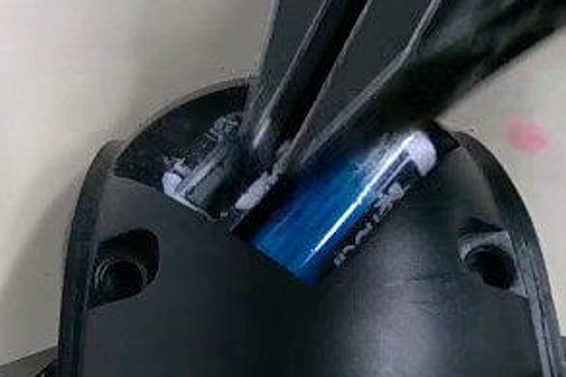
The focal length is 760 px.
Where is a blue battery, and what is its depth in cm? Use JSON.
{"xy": [333, 209], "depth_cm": 8.6}
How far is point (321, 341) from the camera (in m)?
0.084
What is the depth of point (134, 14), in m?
0.121
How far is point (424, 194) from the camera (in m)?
0.088
